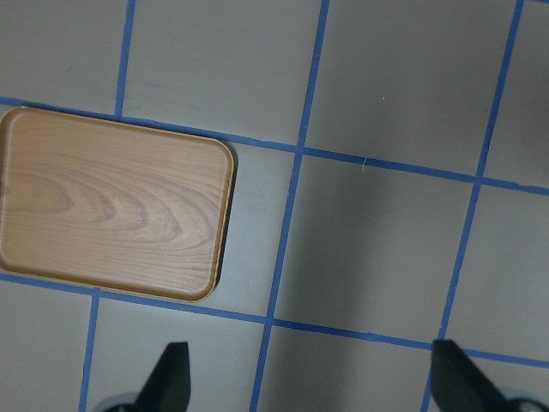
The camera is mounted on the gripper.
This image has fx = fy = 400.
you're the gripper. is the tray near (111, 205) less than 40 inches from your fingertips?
yes
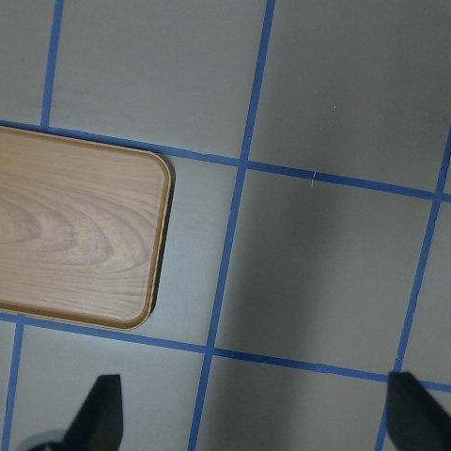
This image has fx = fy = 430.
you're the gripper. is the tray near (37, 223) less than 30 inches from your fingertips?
yes
